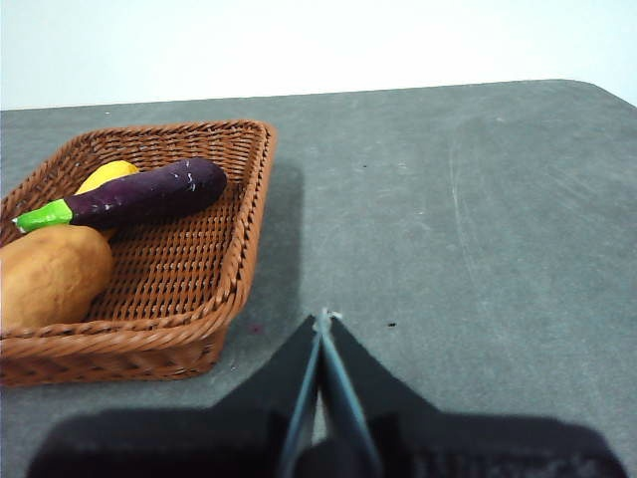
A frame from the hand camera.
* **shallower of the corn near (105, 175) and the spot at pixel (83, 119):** The corn near (105, 175).
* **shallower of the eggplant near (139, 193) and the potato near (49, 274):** The potato.
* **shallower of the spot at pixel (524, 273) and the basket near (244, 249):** The basket near (244, 249).
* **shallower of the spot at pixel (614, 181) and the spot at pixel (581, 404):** The spot at pixel (581, 404).
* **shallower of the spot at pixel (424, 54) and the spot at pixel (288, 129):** The spot at pixel (288, 129).
